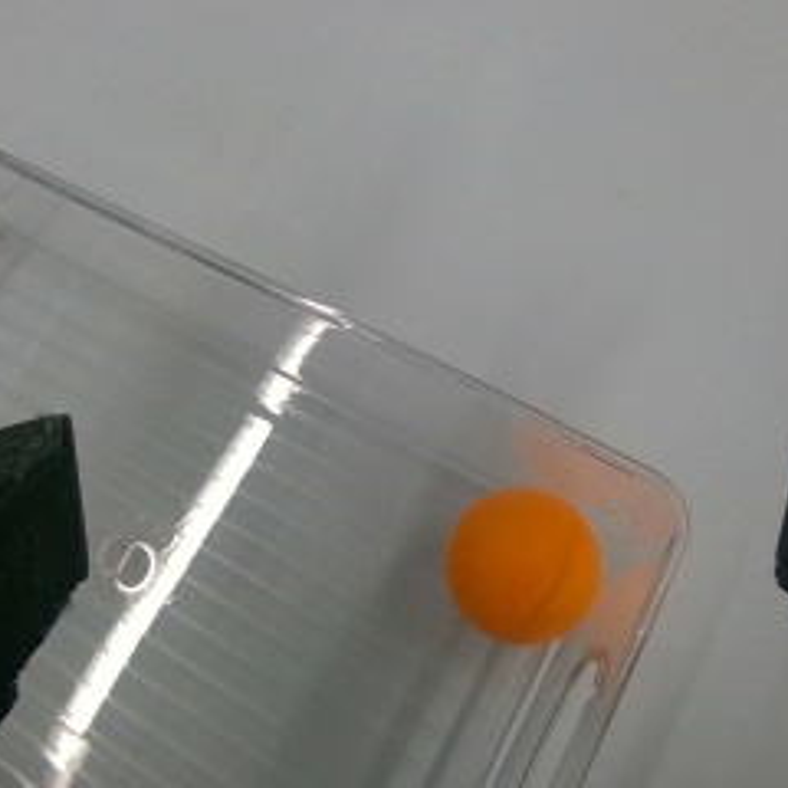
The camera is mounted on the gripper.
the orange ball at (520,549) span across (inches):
1.5
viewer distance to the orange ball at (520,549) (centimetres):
17.7
